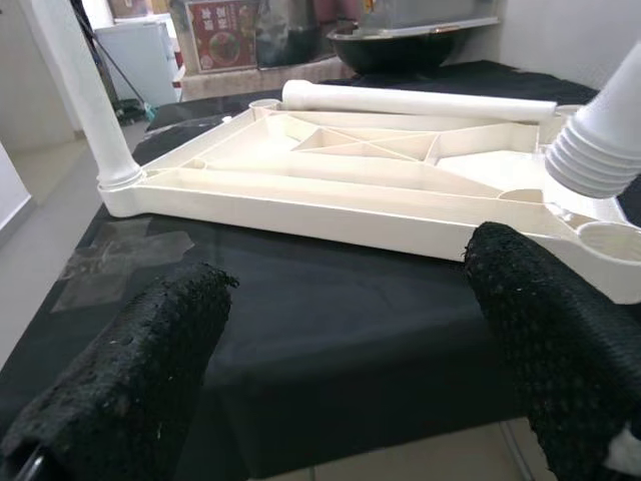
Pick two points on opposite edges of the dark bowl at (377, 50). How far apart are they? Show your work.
Real size ≈ 26.2 cm
Opposite edges: (335, 49), (450, 53)
Apparent size = √((450 − 335)² + (53 − 49)²) = 115 px
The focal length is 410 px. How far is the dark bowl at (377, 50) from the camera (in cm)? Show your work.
Depth = focal length × real size / apparent size = 410 × 26.2 / 115 = 93.4 cm
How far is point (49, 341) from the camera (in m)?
0.282
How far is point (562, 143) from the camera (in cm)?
24.2
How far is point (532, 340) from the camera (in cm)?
7.4
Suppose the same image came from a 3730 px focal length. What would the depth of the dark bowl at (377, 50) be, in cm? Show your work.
Depth = focal length × real size / apparent size = 3730 × 26.2 / 115 = 849.8 cm
